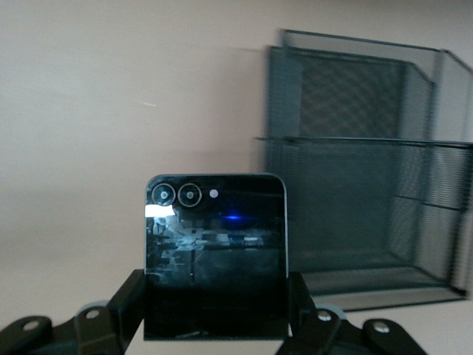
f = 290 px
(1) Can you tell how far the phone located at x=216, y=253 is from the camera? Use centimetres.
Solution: Approx. 15.2 centimetres.
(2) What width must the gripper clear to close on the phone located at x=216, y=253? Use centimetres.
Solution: Approx. 7.5 centimetres.
